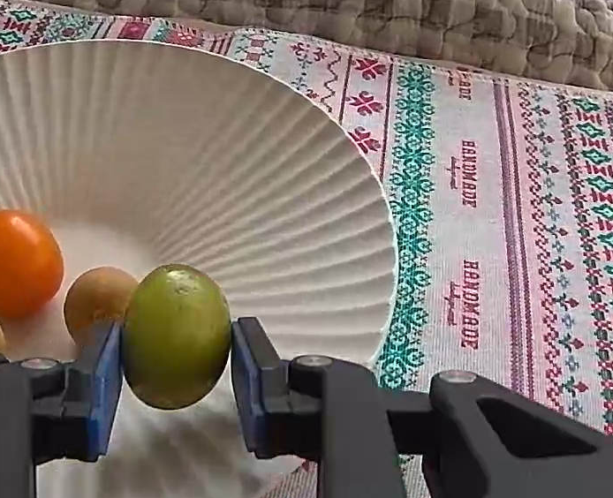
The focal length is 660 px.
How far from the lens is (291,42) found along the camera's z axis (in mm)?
313

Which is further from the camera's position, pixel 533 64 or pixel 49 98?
pixel 533 64

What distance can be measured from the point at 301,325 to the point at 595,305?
0.398 feet

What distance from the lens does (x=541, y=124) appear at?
0.298 meters

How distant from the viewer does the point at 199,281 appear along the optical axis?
0.470 feet

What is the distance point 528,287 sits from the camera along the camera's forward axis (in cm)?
23.5

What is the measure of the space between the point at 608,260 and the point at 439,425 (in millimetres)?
188

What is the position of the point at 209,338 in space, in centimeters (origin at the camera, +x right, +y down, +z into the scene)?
(-2.0, 1.9, 13.8)

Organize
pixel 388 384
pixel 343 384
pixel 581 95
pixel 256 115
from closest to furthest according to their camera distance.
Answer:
pixel 343 384 < pixel 388 384 < pixel 256 115 < pixel 581 95

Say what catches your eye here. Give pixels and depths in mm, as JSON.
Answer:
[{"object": "green fruit", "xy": [177, 335], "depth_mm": 135}]

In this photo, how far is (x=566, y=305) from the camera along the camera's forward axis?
23.0 centimetres

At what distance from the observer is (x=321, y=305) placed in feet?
0.608

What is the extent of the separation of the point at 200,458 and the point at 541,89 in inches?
9.96

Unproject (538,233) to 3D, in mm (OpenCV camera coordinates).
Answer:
(95, -4, 256)

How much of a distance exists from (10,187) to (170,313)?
5.11 inches

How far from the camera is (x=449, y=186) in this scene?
26.9 centimetres

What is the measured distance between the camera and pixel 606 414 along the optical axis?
0.198m
